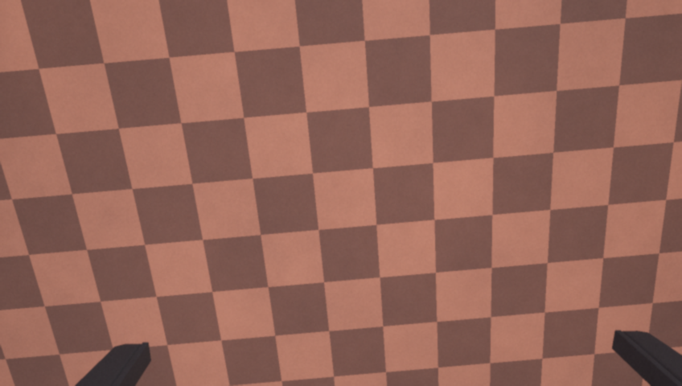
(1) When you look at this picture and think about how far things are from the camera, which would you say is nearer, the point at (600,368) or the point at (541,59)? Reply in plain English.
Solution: That's the point at (541,59).
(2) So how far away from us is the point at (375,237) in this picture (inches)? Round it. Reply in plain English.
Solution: Looks like 6 in.
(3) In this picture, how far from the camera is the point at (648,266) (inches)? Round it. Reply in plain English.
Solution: Maybe 6 in.
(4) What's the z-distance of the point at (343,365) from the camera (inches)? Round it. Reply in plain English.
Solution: Roughly 6 in from the viewpoint.
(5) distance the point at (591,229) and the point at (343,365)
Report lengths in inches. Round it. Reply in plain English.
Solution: About 4 in, straight-line.
